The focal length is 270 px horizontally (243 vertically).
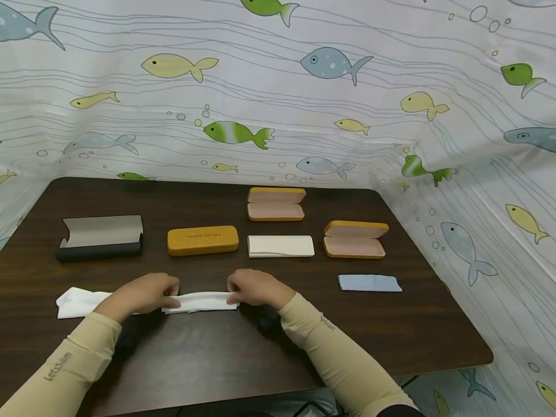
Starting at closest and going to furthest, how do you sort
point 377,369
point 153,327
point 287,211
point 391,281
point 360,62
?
point 377,369 < point 153,327 < point 360,62 < point 391,281 < point 287,211

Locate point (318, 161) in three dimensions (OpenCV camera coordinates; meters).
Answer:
(0.116, -0.148, 0.770)

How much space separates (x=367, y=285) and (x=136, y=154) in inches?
26.87

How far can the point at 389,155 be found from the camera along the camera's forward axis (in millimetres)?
798

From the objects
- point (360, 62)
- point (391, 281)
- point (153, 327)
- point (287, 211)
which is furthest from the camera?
point (287, 211)

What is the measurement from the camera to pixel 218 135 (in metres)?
0.663

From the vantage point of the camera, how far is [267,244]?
2.112 feet

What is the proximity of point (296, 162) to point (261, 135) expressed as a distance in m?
0.143

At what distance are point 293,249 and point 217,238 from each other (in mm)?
185

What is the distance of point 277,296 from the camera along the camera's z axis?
0.460 m

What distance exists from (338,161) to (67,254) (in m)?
0.702

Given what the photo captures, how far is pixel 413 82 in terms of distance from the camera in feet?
2.073

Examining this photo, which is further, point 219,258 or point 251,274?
point 219,258

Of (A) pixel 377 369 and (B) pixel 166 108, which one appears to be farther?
(B) pixel 166 108

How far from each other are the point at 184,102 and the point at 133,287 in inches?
17.53

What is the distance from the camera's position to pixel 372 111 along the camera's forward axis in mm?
658

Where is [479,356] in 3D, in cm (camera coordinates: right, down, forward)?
(40.7, 33.3, 56.1)

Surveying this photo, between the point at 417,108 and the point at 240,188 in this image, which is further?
the point at 240,188

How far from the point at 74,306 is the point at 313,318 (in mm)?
427

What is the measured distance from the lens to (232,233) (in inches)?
25.65

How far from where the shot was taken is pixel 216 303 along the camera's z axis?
0.532m

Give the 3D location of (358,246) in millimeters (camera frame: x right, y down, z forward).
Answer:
(208, 110, 705)

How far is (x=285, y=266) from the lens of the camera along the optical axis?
64.9 centimetres
